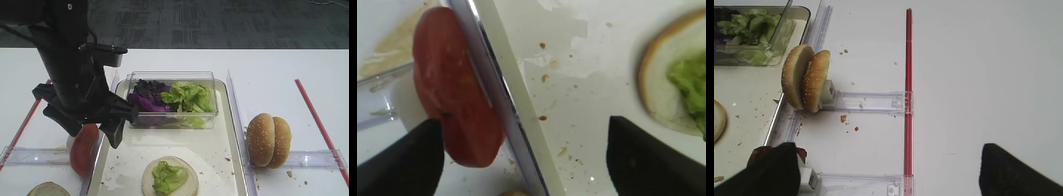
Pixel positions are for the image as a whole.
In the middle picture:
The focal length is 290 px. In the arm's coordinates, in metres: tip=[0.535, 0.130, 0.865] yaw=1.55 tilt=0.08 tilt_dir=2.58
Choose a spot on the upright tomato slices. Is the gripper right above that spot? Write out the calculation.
Upright tomato slices: pixel (453, 98)
Where the gripper would land: (519, 77)
Error right in the image ≈ -0.034 m
Error up in the image ≈ 0.009 m, ignoring height (the point only appears below the landing spot because of the viewpoint)
Image right, in the arm's axes = (cos(yaw), sin(yaw)) = (cos(1.55), sin(1.55)) = (0.021, 1.000)
Image up, in the arm's axes = (-sin(yaw), cos(yaw)) = (-1.000, 0.021)
Move = error right × image right + error up × image up = -0.034 × (0.021, 1.000) + 0.009 × (-1.000, 0.021) = (-0.010, -0.034) m
Target = tip + move = (0.535, 0.130) + (-0.010, -0.034) = (0.525, 0.096) m
Length of the move = √((-0.010)² + (-0.034)²) = 0.035 m
Lined up (within 0.02 m)? 0.035 ≥ 0.02, so no
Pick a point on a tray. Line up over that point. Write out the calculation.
Tray: pixel (570, 62)
Where the gripper would land: (519, 77)
Error right in the image ≈ 0.035 m
Error up in the image ≈ 0.010 m
Image right, in the arm's axes = (cos(yaw), sin(yaw)) = (cos(1.55), sin(1.55)) = (0.021, 1.000)
Image up, in the arm's axes = (-sin(yaw), cos(yaw)) = (-1.000, 0.021)
Move = error right × image right + error up × image up = 0.035 × (0.021, 1.000) + 0.010 × (-1.000, 0.021) = (-0.009, 0.035) m
Target = tip + move = (0.535, 0.130) + (-0.009, 0.035) = (0.526, 0.165) m
Length of the move = √((-0.009)² + 0.035²) = 0.036 m
Already lined up (within 0.02 m)? 0.036 ≥ 0.02, so no
